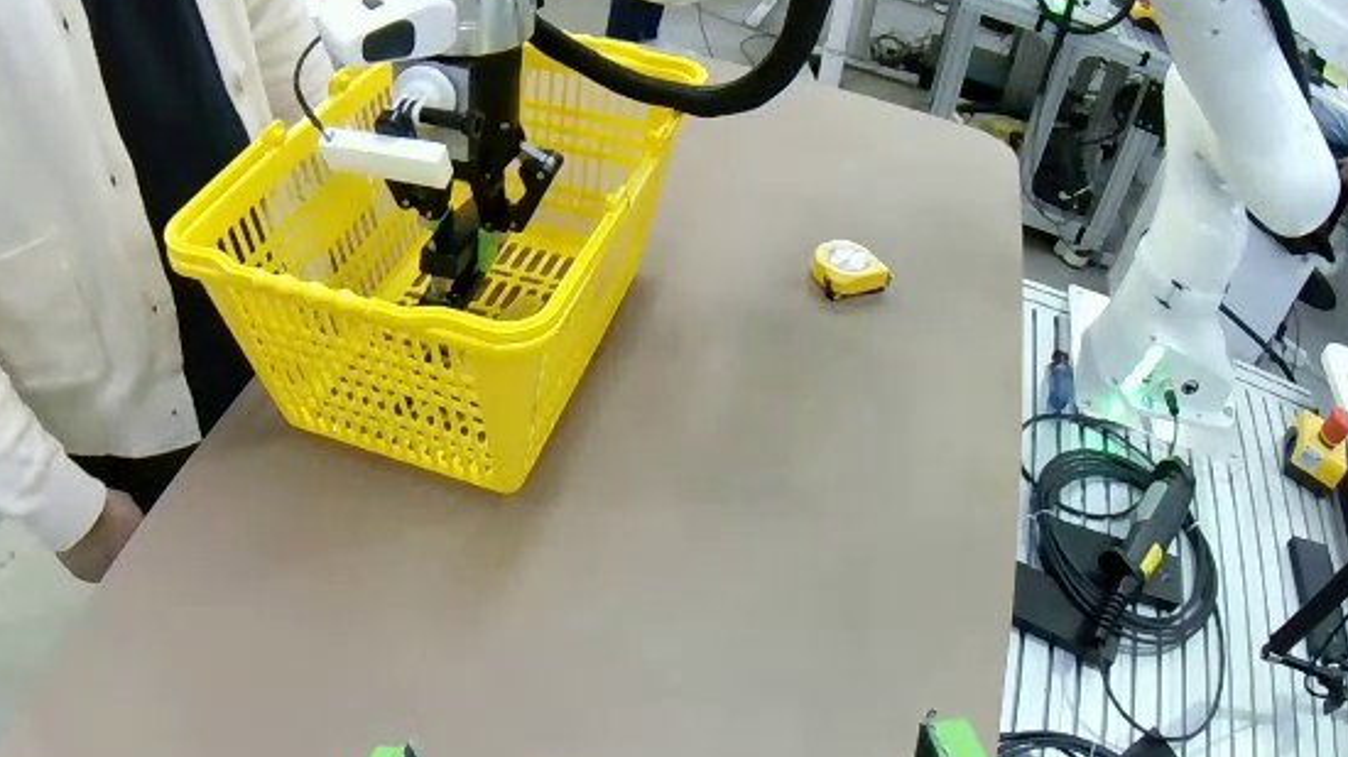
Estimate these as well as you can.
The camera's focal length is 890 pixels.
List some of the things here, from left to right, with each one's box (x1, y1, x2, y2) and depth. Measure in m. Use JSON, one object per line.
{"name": "yellow plastic basket", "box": [167, 47, 681, 492], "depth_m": 0.610}
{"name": "yellow tape measure", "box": [811, 240, 892, 299], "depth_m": 0.759}

